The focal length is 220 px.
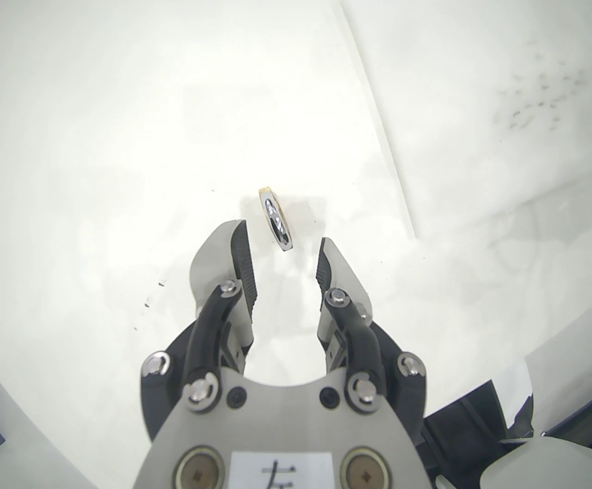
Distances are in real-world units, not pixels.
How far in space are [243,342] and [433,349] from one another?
0.212 metres

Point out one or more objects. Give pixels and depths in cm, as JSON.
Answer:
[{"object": "padlock", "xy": [276, 217], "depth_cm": 11.9}]

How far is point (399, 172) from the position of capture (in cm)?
17.5

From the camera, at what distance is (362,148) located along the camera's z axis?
0.561ft

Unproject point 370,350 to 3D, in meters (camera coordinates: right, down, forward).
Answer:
(0.027, 0.034, 0.071)

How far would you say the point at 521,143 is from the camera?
17.4 centimetres

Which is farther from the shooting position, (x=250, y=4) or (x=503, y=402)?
(x=503, y=402)

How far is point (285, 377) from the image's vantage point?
0.208 m

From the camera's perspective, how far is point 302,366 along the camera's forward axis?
20.6 centimetres

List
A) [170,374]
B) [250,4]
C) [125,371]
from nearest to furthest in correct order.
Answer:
[170,374]
[250,4]
[125,371]

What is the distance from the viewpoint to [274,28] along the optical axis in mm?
153

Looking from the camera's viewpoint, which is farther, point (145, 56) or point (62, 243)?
point (62, 243)

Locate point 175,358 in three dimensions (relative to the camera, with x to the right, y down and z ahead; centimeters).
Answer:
(-3.8, 3.8, 7.3)

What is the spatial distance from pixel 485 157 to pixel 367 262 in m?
0.132

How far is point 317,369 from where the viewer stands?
0.208 metres

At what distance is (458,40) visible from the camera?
0.157 meters

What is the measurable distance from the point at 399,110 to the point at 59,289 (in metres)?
0.320

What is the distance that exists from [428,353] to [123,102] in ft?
1.126
